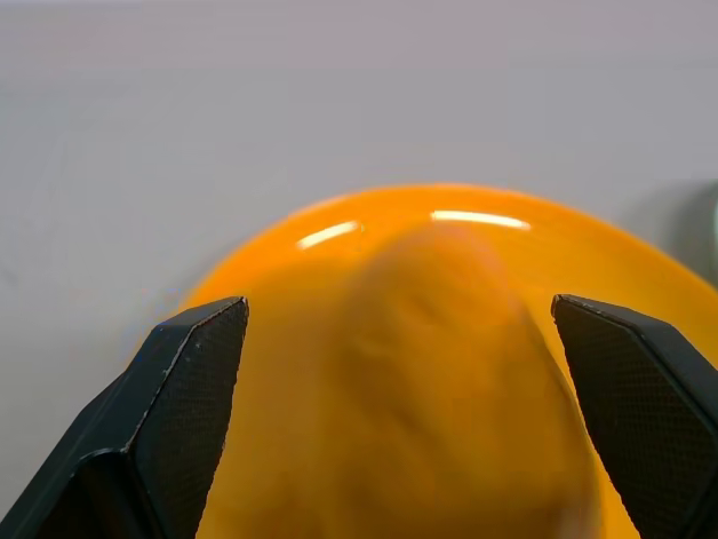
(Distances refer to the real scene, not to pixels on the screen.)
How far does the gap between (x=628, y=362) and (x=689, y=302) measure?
0.115 metres

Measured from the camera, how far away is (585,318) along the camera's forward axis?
0.292 ft

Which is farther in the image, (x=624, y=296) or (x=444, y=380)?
(x=624, y=296)

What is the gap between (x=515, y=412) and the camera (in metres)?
0.083

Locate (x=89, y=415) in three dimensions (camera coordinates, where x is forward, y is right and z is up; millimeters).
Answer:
(61, -37, -20)

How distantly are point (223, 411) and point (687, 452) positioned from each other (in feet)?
0.247

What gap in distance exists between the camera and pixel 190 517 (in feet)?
0.229

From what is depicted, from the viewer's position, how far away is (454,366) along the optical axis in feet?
0.285

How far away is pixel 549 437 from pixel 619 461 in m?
0.012

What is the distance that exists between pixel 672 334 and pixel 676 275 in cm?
11.6

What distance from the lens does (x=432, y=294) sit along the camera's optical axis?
0.106 m

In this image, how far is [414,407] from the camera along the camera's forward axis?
82 mm

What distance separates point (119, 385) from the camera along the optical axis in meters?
0.064

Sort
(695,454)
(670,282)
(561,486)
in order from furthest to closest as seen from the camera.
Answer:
(670,282) → (561,486) → (695,454)

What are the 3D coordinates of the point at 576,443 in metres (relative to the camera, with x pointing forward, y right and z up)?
(0.085, 0.042, -0.033)

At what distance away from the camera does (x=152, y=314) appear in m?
0.163

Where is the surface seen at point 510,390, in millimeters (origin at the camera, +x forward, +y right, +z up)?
(87, 30, -24)

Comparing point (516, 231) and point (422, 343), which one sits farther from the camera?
point (516, 231)

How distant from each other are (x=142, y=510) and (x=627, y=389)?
3.01 inches

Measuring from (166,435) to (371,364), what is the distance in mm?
40

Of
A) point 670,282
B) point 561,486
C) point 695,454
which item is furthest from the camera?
point 670,282

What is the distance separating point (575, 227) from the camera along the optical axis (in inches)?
7.17
